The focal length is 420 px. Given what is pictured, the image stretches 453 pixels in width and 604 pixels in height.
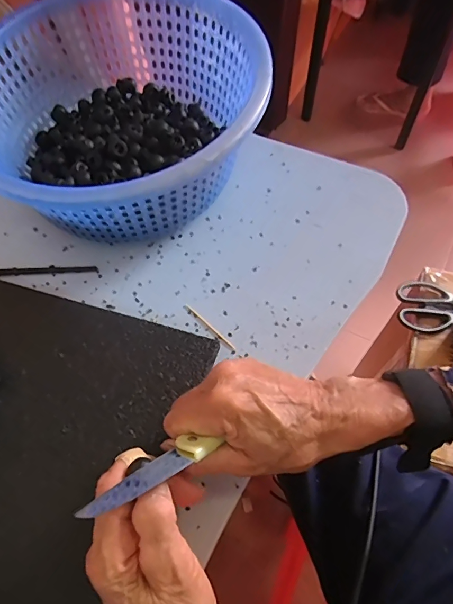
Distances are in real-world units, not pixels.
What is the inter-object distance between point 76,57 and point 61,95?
1.63 inches

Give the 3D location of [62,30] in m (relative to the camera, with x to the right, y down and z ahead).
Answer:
(-0.170, -0.278, 0.462)

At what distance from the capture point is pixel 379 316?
45.62 inches

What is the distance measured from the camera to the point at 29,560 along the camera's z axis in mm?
266

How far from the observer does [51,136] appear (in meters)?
0.458

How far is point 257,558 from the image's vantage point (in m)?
0.809

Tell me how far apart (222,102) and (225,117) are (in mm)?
15

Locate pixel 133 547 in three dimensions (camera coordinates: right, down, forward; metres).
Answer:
(-0.051, 0.134, 0.215)

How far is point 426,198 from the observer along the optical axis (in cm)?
142.7

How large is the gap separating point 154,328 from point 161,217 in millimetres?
97

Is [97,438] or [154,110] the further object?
[154,110]

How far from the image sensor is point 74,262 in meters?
0.409

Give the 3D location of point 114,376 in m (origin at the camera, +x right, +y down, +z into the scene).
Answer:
(-0.091, 0.061, 0.333)

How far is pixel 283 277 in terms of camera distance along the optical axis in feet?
1.275

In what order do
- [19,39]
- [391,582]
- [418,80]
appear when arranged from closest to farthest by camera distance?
1. [391,582]
2. [19,39]
3. [418,80]

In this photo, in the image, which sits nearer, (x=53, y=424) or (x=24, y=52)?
(x=53, y=424)

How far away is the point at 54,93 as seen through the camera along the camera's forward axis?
48.3cm

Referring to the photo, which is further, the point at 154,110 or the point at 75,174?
the point at 154,110

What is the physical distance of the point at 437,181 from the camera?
1591 millimetres

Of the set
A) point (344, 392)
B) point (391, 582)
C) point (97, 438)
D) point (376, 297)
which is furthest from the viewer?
point (376, 297)

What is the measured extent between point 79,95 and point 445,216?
126.0 cm

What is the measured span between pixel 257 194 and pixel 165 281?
0.444 feet

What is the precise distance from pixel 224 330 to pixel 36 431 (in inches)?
6.74
